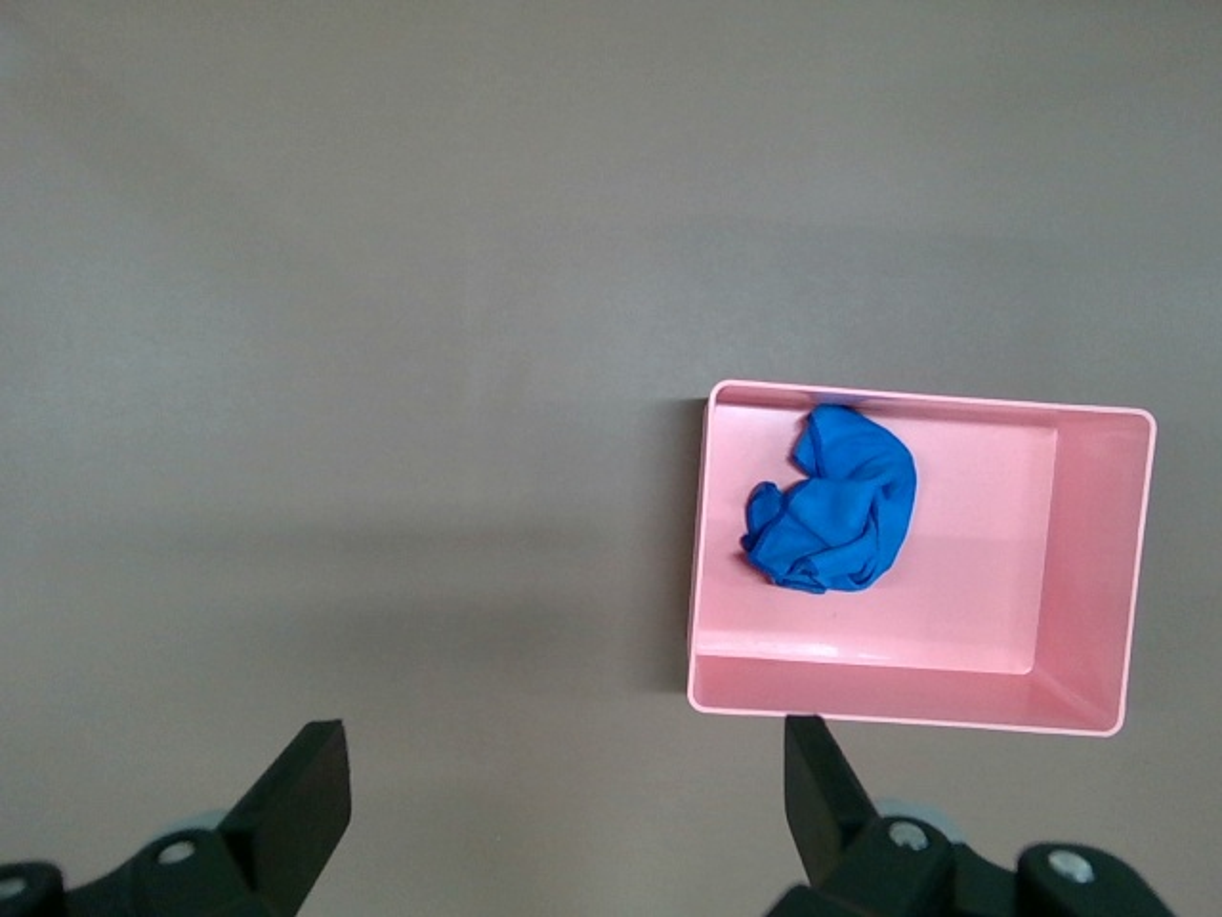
Query: How wide do my fingers need to spread to hold the blue cloth? Round it. Tell me briefly.
Result: Roughly 10 cm.
Query: What does the blue cloth measure lengthwise? Round it. Tell me briefly.
Result: Maybe 15 cm.
Query: Depth to the pink bin, please. Round it. Tell me briefly.
Result: The depth is 57 cm.
Query: How far does the blue cloth lie from the point of view of this shot? Round it. Tell me briefly.
Result: About 59 cm from the camera.
